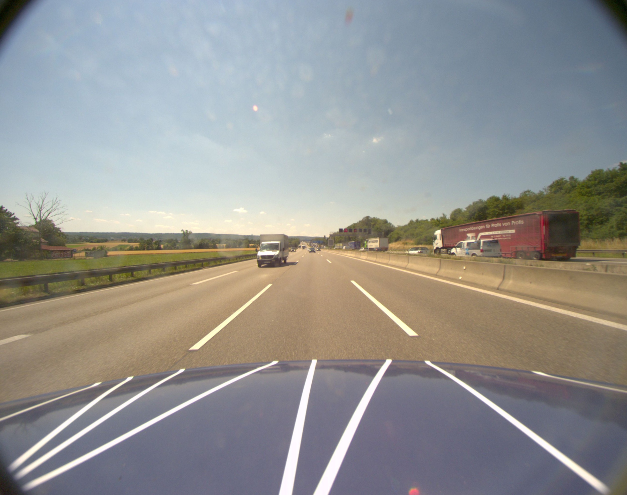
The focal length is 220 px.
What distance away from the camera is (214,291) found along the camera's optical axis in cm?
909

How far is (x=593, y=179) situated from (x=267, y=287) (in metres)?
50.0

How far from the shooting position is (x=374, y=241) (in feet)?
210

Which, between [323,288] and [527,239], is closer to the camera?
[323,288]

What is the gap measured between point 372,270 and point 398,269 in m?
1.68

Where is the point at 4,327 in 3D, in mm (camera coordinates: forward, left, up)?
(5317, 7500, -1875)

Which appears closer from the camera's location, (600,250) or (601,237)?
(600,250)

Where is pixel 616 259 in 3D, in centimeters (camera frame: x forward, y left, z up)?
(1819, -2497, -78)

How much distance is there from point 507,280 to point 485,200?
67.1 metres

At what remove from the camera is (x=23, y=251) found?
45.2 meters

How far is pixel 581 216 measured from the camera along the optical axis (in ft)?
54.8

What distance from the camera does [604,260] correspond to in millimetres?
18042

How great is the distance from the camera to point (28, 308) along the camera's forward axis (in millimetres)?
7231

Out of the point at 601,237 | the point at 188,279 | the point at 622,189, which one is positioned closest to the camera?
the point at 188,279

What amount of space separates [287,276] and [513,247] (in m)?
21.4

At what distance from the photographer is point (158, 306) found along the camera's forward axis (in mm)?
6882

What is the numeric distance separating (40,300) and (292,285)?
9058 millimetres

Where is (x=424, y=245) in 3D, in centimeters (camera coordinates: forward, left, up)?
(5888, -2936, 120)

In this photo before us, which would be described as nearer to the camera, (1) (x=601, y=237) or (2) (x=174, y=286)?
(2) (x=174, y=286)

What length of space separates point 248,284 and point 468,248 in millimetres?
20533

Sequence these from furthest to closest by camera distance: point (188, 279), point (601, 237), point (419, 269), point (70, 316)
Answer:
point (601, 237)
point (188, 279)
point (419, 269)
point (70, 316)

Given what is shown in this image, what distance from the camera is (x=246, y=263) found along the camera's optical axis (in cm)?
2616

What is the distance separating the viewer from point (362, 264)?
19.6 metres
